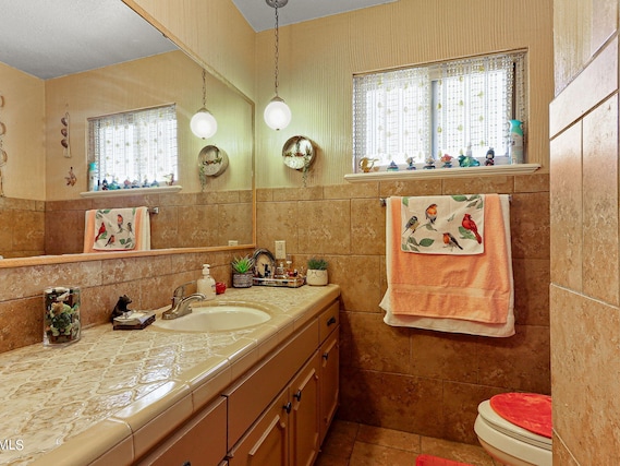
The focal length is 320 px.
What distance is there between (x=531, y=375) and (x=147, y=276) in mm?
1972

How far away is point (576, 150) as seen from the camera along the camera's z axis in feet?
1.62

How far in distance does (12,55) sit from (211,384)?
3.37ft

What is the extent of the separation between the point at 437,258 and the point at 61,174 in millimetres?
1704

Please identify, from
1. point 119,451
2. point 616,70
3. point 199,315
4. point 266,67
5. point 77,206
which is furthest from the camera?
point 266,67

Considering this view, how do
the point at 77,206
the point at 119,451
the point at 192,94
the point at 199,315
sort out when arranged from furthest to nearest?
the point at 192,94, the point at 199,315, the point at 77,206, the point at 119,451

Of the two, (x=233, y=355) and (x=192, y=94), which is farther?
(x=192, y=94)

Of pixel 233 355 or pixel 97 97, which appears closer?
pixel 233 355

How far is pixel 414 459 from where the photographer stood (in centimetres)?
167

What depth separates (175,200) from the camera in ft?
5.01

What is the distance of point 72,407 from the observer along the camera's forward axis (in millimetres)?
553

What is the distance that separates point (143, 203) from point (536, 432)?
67.9 inches

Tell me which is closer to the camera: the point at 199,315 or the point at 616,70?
the point at 616,70

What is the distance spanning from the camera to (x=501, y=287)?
5.47ft

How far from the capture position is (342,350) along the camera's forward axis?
2.02 meters

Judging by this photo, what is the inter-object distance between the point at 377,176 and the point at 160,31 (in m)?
1.29

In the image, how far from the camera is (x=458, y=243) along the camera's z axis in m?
1.74

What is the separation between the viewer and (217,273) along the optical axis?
181 centimetres

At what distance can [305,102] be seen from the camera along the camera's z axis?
2.13m

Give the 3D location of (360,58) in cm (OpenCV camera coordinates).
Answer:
(31, -109, 203)

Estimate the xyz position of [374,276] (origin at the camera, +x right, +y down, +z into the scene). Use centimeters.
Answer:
(38, 26, 196)

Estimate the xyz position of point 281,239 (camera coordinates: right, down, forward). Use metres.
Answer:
(-0.19, 0.04, 2.15)

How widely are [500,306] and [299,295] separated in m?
1.02
